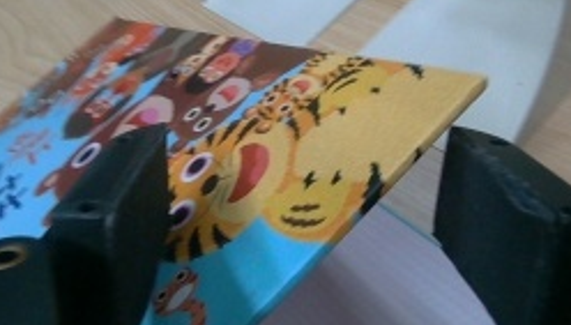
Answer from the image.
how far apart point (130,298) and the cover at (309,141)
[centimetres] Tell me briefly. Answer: Straight line: 5.5 cm.
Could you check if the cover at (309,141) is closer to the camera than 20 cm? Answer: Yes.
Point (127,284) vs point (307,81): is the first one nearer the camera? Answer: Yes.
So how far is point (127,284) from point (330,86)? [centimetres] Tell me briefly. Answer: That's roughly 8.1 cm.
